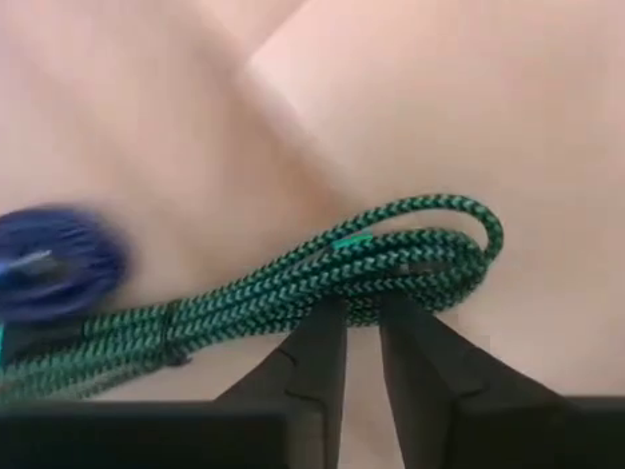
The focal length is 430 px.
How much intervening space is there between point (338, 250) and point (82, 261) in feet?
0.21

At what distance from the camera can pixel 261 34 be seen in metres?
0.10

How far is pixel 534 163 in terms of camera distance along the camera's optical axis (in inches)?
4.07

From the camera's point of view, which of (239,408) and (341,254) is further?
(341,254)

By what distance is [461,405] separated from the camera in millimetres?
61

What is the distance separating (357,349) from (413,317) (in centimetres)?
3.2

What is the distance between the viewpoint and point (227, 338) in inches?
4.30

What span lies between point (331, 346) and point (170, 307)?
0.06 m

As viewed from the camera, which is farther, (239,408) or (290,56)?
(290,56)

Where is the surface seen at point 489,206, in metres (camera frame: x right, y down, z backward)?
(0.044, -0.007, -0.106)

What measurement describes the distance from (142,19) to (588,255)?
0.407 ft

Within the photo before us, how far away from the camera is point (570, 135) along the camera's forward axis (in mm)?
101

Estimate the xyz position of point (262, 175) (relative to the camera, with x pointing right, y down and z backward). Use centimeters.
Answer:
(-1.2, -1.5, -11.0)

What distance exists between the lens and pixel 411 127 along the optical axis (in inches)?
4.11

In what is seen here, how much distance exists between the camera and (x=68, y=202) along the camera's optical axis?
11.6cm

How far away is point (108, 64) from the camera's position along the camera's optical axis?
0.354ft

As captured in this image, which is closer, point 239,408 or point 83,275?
point 239,408
